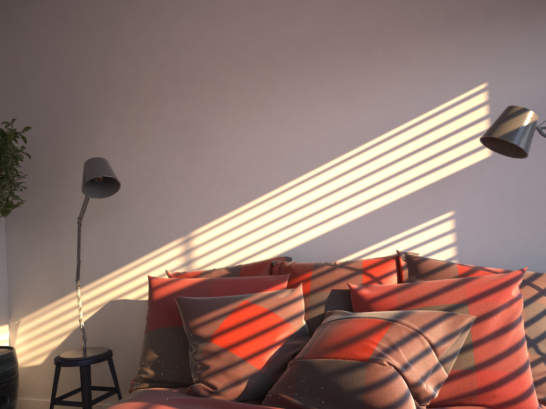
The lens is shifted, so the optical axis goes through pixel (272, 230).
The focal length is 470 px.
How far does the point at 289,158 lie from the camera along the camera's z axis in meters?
2.75

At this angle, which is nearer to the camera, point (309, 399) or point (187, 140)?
point (309, 399)

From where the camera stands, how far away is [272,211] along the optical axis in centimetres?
279

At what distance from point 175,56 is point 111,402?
7.59ft

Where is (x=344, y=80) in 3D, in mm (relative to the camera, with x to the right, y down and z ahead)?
(399, -844, 2647)

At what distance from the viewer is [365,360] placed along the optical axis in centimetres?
156

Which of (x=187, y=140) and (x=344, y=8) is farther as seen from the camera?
(x=187, y=140)

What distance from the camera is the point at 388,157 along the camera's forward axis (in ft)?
8.42

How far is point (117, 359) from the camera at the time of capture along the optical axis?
315 cm

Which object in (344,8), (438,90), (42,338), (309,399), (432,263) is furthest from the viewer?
(42,338)

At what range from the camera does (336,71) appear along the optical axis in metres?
2.66

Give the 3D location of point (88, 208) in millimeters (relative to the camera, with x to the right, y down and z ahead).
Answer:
(-1262, -150, 3226)

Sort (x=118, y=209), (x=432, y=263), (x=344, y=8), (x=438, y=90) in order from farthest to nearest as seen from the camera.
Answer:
(x=118, y=209) → (x=344, y=8) → (x=438, y=90) → (x=432, y=263)

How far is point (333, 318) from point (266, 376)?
35cm

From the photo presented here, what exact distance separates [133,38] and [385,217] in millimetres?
2008

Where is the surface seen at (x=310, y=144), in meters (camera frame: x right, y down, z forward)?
(0.22, -0.49, 2.71)

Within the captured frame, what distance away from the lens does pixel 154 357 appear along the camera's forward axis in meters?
2.16

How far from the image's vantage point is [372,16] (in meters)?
2.59

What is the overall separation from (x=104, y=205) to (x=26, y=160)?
2.47 ft

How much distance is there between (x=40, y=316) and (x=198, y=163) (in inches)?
64.0

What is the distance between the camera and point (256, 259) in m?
2.82

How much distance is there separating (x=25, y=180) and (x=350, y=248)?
7.85ft

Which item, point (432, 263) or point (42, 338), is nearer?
point (432, 263)
